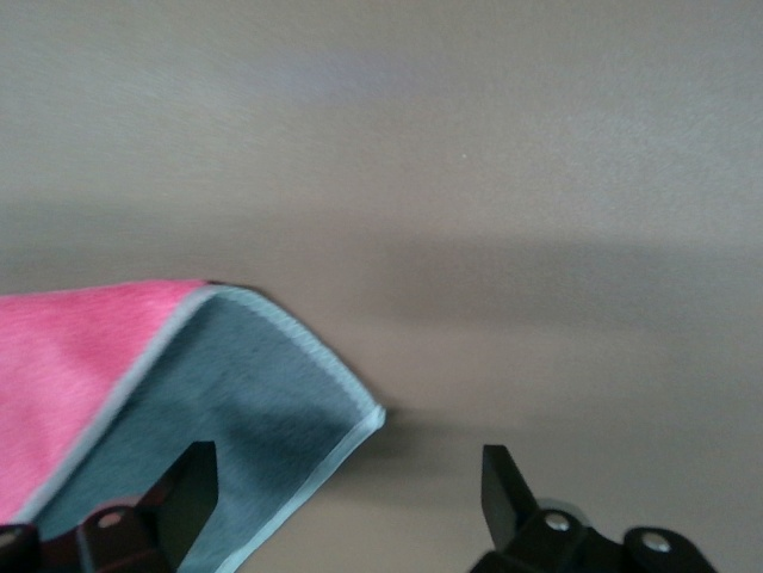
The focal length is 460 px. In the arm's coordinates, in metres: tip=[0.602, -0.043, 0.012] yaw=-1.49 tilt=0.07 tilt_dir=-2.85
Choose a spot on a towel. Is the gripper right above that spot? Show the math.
Towel: at (121, 375)
Spot straight below the gripper: (355, 443)
Error right in the picture ≈ -0.082 m
Error up in the picture ≈ 0.030 m
Picture right, in the arm's axes = (cos(yaw), sin(yaw)) = (cos(-1.49), sin(-1.49)) = (0.081, -0.997)
Picture up, in the arm's axes = (-sin(yaw), cos(yaw)) = (0.997, 0.081)
Move = error right × picture right + error up × picture up = -0.082 × (0.081, -0.997) + 0.030 × (0.997, 0.081) = (0.023, 0.084) m
Goal = tip + move = (0.602, -0.043) + (0.023, 0.084) = (0.625, 0.041) m
Length of the move = √(0.023² + 0.084²) = 0.087 m
Lined up (within 0.02 m)? 0.087 ≥ 0.02, so no
